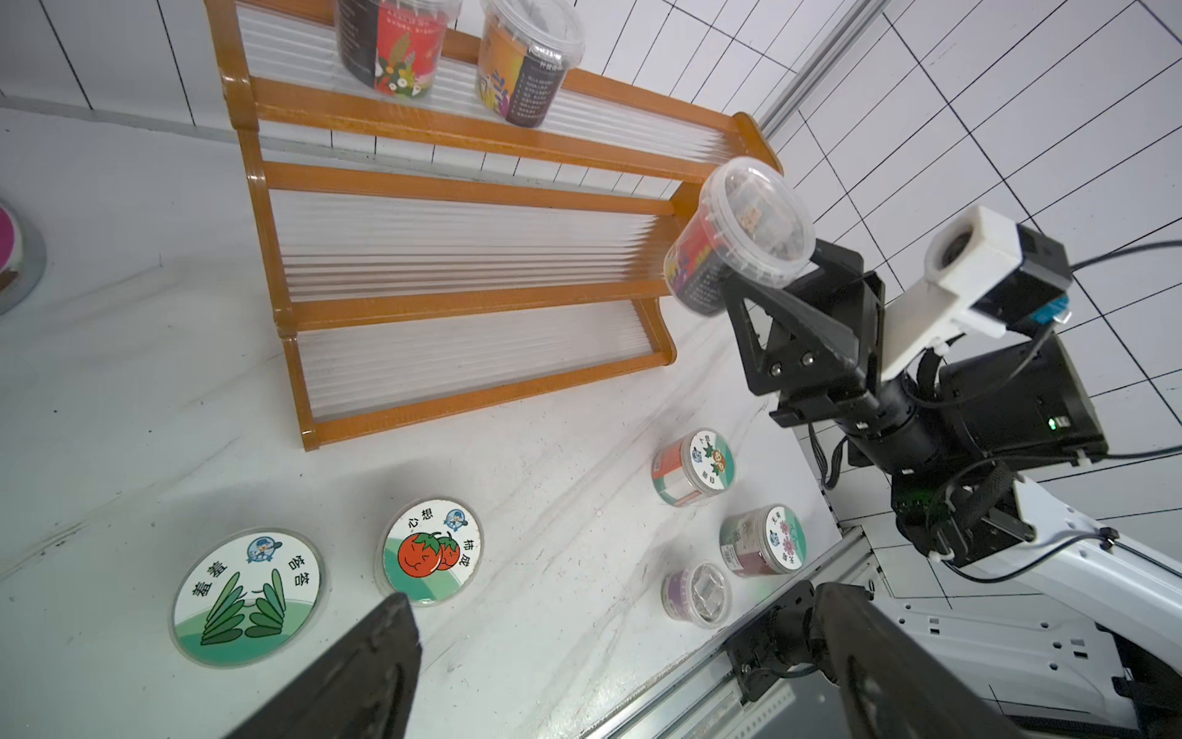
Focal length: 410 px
Quick check: width of the container at column 748, row 232 in cm? Leave out the unit.

6.5

What's the camera's distance to the container at column 748, row 232 in cm? Leave out the unit.

24.1

